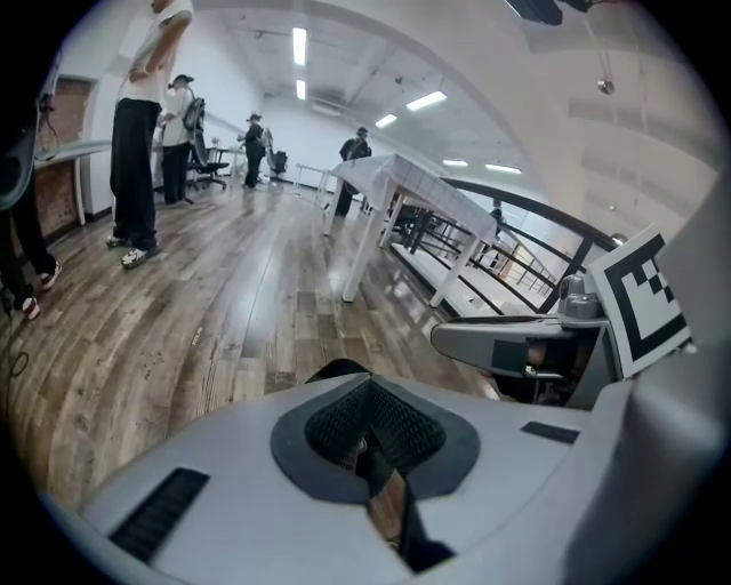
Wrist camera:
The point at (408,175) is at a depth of 2.0 ft.
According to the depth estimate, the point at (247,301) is 2.3 ft from the camera.
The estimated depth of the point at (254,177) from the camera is 9.4 ft.
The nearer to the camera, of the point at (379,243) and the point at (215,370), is the point at (215,370).
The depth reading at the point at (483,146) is 12.8 ft.
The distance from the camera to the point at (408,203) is 5.7 ft.
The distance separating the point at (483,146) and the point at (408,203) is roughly 17.4 ft.
